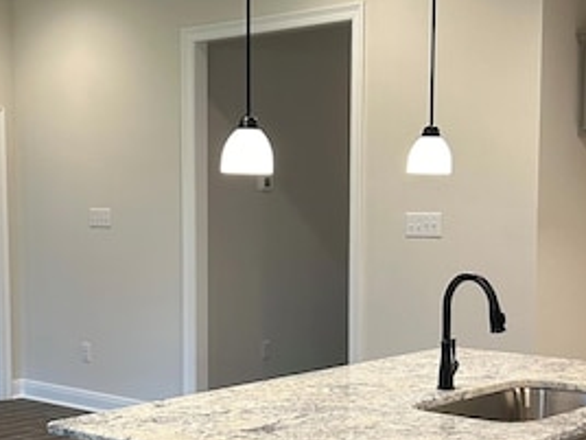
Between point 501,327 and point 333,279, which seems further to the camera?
point 333,279

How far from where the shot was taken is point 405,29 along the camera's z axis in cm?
542

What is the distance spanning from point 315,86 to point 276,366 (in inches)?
79.1

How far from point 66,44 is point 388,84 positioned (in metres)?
2.67

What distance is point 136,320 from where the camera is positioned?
681 cm

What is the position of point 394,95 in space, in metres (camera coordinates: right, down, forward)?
(0.51, -0.63, 5.47)

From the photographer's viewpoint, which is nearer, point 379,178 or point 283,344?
point 379,178

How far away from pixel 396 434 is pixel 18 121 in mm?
5528

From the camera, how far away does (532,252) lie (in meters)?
5.03

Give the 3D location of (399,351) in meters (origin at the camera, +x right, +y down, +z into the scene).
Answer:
(0.54, 0.68, 5.48)

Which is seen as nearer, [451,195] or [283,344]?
[451,195]

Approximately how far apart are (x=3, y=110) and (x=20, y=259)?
1.07 meters

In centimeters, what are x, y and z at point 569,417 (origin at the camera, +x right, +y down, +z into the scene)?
(74, 53, 289)

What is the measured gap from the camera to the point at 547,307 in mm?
5118

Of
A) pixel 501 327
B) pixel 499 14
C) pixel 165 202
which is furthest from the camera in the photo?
pixel 165 202

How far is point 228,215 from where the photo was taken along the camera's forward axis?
691 cm

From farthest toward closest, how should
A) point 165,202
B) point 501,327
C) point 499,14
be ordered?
point 165,202
point 499,14
point 501,327

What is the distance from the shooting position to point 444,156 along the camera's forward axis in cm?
357

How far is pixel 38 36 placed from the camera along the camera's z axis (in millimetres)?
7341

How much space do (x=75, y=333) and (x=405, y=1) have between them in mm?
3299

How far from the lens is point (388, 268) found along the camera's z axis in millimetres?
5502

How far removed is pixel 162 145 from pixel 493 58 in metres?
2.34

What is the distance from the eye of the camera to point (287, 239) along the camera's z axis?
743cm
